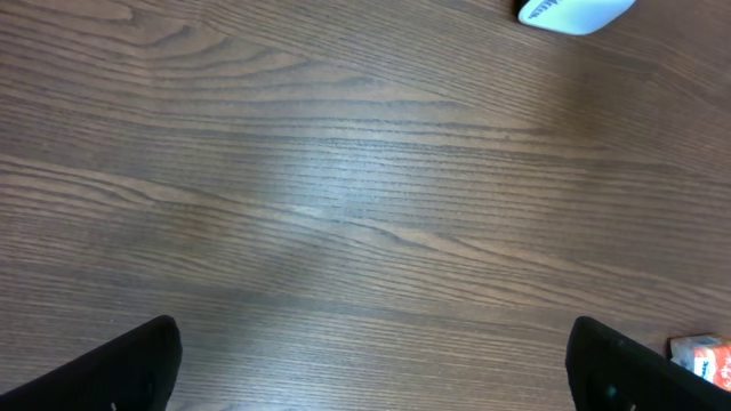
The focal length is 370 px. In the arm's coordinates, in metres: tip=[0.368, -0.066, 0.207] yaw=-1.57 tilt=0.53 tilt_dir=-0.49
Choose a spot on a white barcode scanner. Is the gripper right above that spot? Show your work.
White barcode scanner: at (577, 17)
Going straight down, the gripper lands at: (296, 248)
Gap right in the picture ~ 0.242 m
Gap up in the picture ~ 0.205 m
Picture right, in the arm's axes = (cos(yaw), sin(yaw)) = (cos(-1.57), sin(-1.57)) = (0.001, -1.000)
Picture up, in the arm's axes = (-sin(yaw), cos(yaw)) = (1.000, 0.001)
Move = gap right * picture right + gap up * picture up = 0.242 * (0.001, -1.000) + 0.205 * (1.000, 0.001) = (0.205, -0.242) m
New position = tip + move = (0.368, -0.066) + (0.205, -0.242) = (0.573, -0.308) m
Length of the move = sqrt(0.205**2 + (-0.242)**2) = 0.317 m
Lined up (within 0.02 m)? 0.317 >= 0.02, so no
